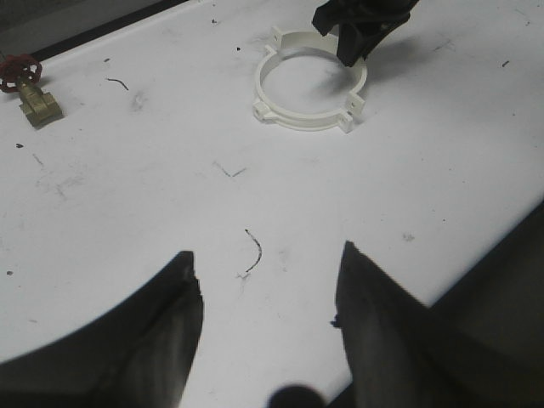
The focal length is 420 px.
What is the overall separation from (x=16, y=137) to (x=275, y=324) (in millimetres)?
335

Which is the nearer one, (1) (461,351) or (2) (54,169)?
(1) (461,351)

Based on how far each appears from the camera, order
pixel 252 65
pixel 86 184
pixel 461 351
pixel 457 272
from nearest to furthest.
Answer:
pixel 461 351
pixel 457 272
pixel 86 184
pixel 252 65

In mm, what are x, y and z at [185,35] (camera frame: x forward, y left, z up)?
(542, 113, 194)

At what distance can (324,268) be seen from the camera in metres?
0.368

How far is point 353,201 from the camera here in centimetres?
40.7

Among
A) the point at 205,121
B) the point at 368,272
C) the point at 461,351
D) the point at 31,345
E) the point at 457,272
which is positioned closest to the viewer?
the point at 461,351

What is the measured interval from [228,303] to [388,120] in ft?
0.874

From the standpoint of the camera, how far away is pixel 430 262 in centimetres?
37.3

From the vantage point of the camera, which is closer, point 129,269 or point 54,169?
point 129,269

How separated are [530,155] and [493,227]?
0.354 ft

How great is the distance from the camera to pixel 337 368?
0.323m

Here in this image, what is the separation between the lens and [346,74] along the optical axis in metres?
0.507

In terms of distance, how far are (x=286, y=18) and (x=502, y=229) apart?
37.4 centimetres

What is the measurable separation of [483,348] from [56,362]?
70 mm

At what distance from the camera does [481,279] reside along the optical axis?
365 mm

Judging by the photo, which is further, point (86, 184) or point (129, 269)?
point (86, 184)

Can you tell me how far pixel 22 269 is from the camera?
0.363 metres

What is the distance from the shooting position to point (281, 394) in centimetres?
31.2

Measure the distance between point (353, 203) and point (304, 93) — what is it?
15.5 cm

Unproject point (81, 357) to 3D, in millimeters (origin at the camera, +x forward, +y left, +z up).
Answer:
(68, 31, -28)

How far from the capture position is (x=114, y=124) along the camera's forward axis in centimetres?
45.7

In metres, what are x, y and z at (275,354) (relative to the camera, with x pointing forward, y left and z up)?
(0.328, -0.002, -0.132)
